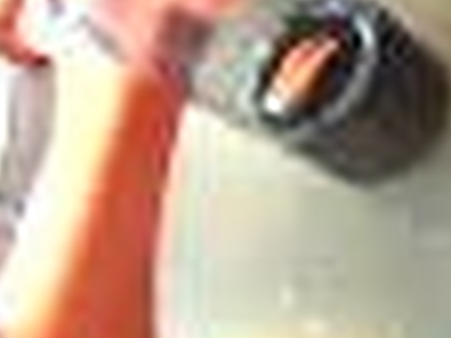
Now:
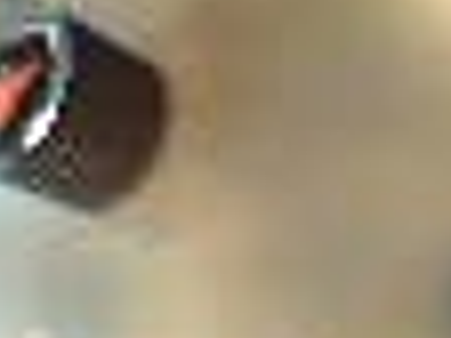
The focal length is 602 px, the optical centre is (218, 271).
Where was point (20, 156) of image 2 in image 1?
[315, 132]
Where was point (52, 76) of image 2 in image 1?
[356, 60]
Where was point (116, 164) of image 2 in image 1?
[393, 150]
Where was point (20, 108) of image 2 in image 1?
[317, 86]
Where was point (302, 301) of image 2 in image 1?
out of view
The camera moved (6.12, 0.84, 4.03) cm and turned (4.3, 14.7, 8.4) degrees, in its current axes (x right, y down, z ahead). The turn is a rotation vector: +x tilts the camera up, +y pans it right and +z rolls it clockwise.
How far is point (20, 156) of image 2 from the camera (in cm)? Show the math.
Match in image 1: (315, 132)
Lens distortion: too large to triangulate
Estimated depth ≈ 33.1 cm
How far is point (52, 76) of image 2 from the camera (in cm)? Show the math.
Match in image 1: (356, 60)
Lens distortion: too large to triangulate
Estimated depth ≈ 33.1 cm
